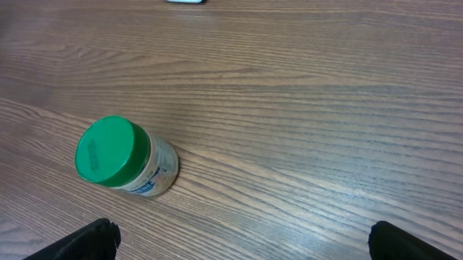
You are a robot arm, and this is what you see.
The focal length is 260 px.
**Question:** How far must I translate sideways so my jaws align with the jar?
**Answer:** Just about 107 mm left.

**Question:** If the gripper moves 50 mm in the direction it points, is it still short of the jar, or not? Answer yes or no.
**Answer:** Yes.

